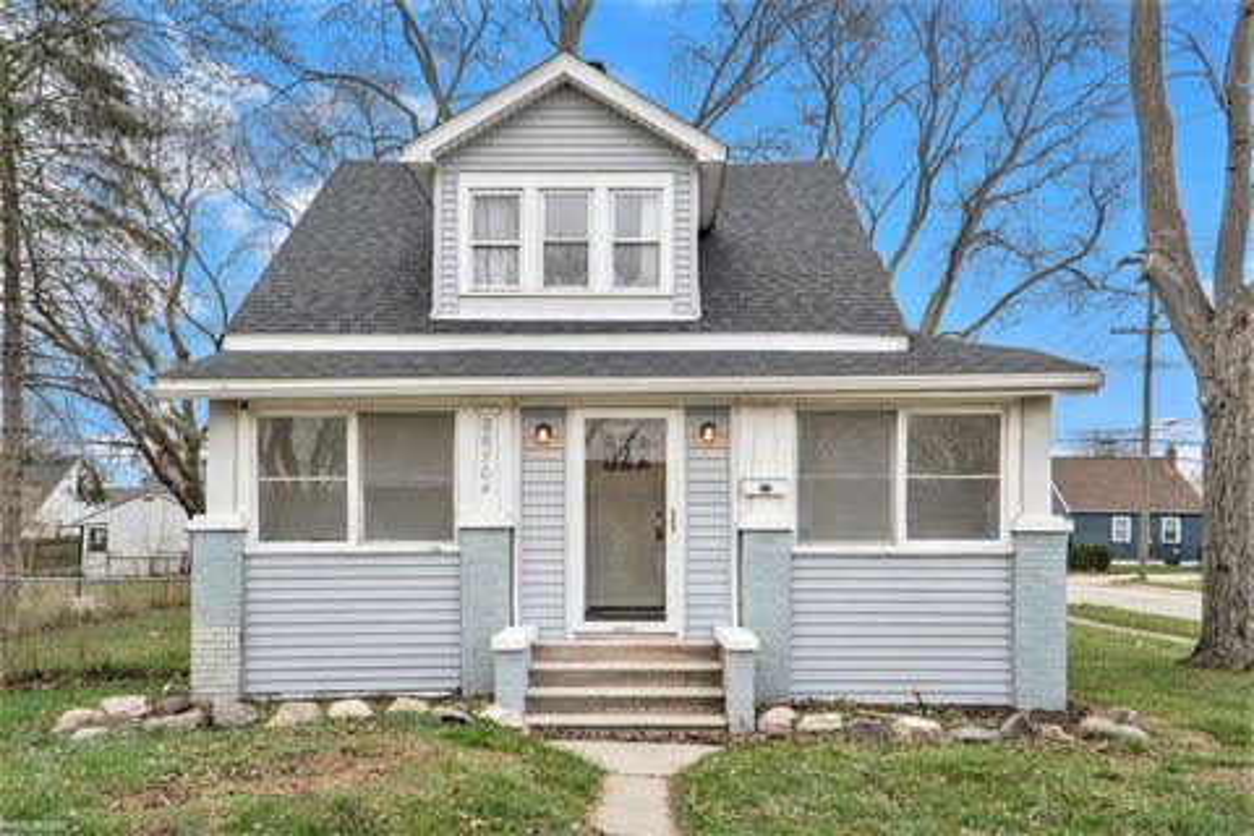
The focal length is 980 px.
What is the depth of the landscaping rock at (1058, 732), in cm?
766.4
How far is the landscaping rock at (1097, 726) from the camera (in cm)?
765.4
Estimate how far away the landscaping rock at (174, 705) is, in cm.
838.3
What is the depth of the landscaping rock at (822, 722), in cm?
786.3
